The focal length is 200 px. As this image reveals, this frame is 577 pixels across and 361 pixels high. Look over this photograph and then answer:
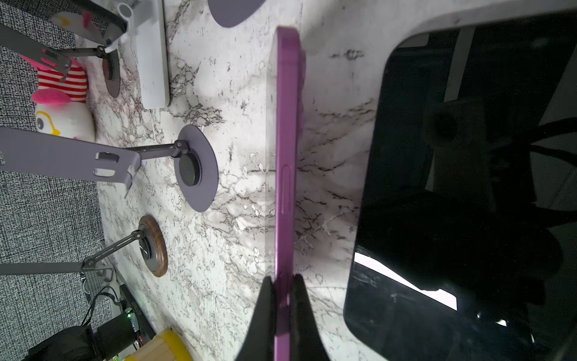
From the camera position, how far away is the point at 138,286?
42.2 centimetres

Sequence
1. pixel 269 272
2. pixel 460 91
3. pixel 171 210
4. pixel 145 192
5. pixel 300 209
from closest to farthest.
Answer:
1. pixel 460 91
2. pixel 300 209
3. pixel 269 272
4. pixel 171 210
5. pixel 145 192

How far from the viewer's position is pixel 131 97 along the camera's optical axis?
29.8 cm

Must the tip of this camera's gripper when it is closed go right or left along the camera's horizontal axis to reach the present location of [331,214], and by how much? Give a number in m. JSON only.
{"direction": "right", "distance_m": 0.032}

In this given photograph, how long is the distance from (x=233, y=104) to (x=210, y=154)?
5.4cm

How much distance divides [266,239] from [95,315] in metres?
0.736

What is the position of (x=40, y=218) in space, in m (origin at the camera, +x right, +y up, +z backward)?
(-0.626, -0.112, -0.525)

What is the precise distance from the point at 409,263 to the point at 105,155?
21.6cm

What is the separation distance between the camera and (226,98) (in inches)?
6.60

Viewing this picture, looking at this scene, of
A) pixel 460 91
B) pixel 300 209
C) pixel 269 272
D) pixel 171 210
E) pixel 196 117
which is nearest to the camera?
pixel 460 91

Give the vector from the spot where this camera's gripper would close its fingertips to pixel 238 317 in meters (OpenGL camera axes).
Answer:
(-0.041, -0.086, -0.109)

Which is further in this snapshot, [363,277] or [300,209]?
[300,209]

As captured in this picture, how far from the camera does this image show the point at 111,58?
32.2cm

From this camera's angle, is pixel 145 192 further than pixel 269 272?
Yes

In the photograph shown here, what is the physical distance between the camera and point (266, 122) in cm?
14.5

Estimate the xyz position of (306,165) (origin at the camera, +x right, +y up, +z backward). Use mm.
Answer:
(17, 5, -129)

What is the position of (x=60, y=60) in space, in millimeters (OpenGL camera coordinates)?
(-298, 143, -273)

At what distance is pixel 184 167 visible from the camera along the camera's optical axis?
0.696 feet

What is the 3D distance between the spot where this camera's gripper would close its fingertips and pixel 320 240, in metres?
0.046

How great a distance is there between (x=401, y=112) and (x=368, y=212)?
46 millimetres

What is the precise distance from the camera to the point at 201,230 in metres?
0.225

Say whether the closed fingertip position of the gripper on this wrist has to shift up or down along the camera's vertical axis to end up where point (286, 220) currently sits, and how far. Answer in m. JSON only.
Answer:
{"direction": "up", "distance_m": 0.035}

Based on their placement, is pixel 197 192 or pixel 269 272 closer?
pixel 269 272

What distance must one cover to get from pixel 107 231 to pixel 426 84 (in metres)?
0.709

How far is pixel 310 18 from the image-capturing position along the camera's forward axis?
11.4 centimetres

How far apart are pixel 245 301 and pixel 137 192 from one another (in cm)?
26.8

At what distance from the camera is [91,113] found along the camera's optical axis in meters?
0.457
